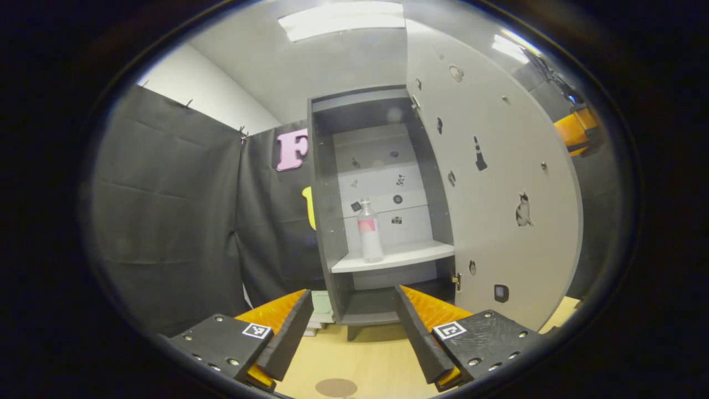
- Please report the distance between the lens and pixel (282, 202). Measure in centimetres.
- 108.3 cm
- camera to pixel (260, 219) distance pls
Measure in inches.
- 42.0 in
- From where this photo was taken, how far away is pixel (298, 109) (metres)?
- 2.649 m
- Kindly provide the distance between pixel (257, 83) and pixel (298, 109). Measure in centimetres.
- 100.3 cm
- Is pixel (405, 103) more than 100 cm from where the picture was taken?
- no
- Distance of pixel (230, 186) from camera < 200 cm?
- yes
